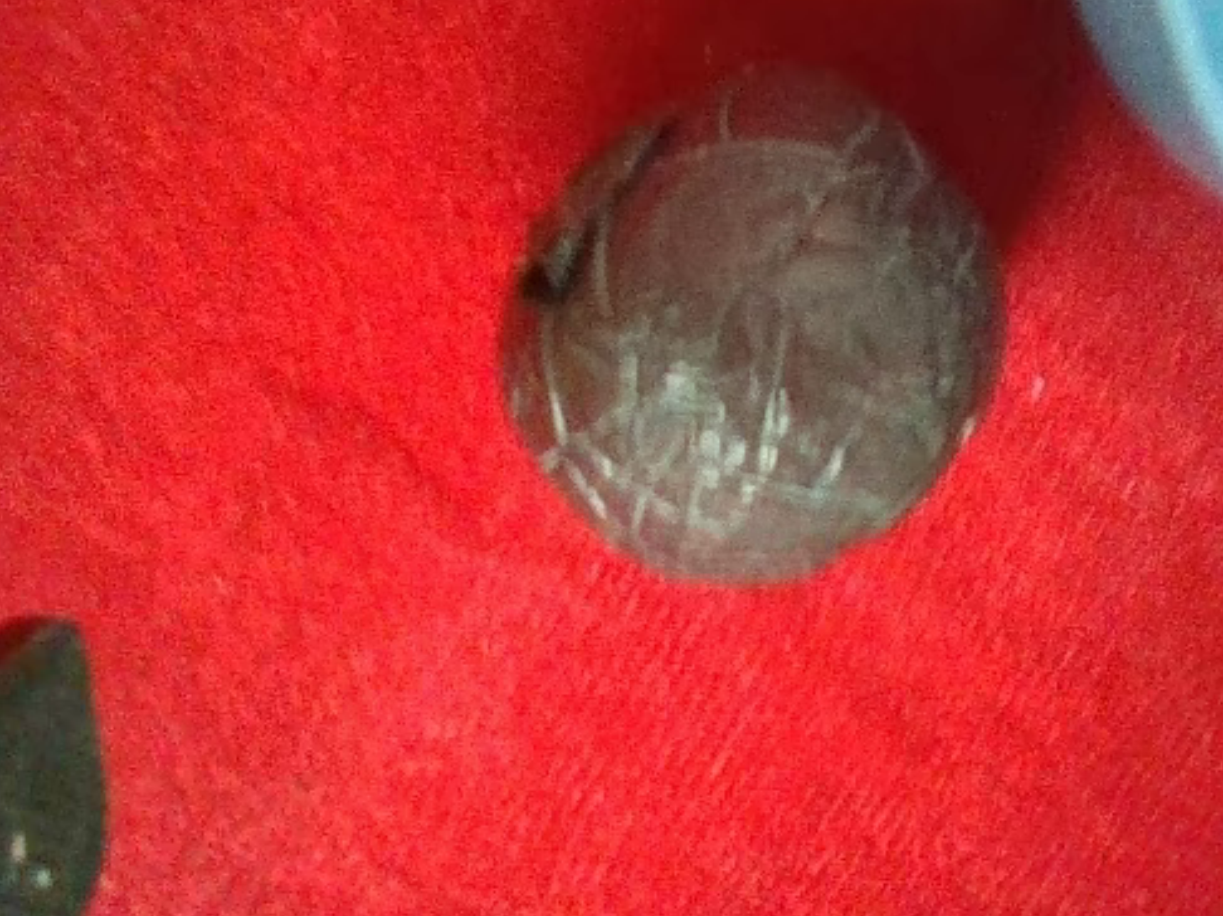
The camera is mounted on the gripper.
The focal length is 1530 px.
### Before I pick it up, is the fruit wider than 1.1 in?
yes

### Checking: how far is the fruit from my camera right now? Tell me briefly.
Roughly 6.1 in from the viewpoint.

